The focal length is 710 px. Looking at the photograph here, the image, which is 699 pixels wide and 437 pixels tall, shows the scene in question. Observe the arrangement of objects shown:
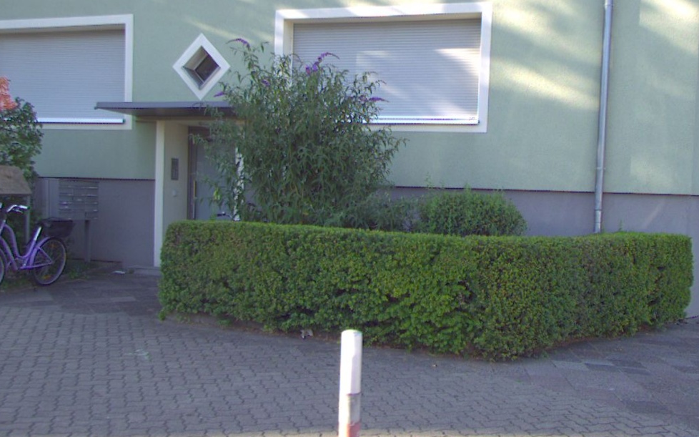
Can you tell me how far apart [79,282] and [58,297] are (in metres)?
1.22

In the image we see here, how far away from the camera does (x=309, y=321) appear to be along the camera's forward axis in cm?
684

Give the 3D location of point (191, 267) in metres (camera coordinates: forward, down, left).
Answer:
(7.17, 0.48, 1.59)

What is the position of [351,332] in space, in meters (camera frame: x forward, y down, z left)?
(6.76, 1.05, -0.02)

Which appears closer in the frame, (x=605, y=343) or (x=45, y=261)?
(x=605, y=343)

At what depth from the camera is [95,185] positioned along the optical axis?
11252 mm

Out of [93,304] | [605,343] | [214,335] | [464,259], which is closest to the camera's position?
[464,259]

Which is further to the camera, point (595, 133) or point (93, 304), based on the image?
point (595, 133)

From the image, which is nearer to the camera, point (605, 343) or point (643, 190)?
point (605, 343)

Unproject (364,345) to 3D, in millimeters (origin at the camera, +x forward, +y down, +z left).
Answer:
(6679, 1151, -150)

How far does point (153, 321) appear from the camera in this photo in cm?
721

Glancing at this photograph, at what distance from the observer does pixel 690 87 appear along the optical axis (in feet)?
30.6

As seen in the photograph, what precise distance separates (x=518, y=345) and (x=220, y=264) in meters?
2.96

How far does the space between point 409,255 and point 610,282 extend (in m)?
2.46

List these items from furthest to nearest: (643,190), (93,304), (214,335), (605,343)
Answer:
(643,190)
(93,304)
(605,343)
(214,335)

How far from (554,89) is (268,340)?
5342 mm

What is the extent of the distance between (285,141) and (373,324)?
2.17 meters

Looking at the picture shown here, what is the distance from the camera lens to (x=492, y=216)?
7.94 metres

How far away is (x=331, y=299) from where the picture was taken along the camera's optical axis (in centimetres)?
670

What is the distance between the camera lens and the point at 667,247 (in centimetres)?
835

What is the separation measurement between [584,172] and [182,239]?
5431mm

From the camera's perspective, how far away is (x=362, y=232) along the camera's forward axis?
665 centimetres

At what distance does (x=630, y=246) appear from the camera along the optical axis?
7819mm
